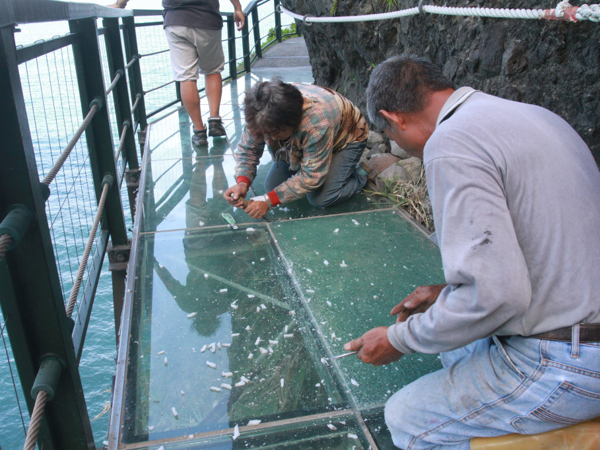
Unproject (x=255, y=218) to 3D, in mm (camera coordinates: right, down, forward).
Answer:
(-266, -41, 3204)

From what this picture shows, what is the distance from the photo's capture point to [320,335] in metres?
2.22

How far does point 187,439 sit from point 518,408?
1.01 metres

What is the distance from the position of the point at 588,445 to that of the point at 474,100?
3.15 feet

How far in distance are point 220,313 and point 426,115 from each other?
1298 millimetres

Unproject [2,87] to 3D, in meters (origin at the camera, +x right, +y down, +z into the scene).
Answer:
(-0.67, -0.31, 1.21)

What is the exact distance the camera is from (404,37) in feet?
13.3

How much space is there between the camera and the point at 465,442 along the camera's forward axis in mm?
1524

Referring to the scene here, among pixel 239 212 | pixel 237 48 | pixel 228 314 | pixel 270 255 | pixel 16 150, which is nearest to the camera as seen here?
pixel 16 150

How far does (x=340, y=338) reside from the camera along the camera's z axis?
86.2 inches

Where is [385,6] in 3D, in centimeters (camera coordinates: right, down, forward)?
(69, -176, 435)

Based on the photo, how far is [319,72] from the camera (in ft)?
20.1

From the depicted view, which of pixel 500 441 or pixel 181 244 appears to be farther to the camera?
pixel 181 244

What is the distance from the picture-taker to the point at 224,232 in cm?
319

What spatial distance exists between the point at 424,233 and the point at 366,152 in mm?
1500

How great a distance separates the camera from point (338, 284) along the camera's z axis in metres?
2.58

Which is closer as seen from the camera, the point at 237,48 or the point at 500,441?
the point at 500,441

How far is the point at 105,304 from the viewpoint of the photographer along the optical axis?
128 inches

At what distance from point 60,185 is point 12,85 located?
357 cm

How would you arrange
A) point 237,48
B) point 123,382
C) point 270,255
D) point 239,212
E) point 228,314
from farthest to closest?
point 237,48, point 239,212, point 270,255, point 228,314, point 123,382

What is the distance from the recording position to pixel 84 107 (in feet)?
8.53

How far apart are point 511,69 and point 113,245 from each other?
7.57 feet

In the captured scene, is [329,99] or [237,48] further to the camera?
[237,48]
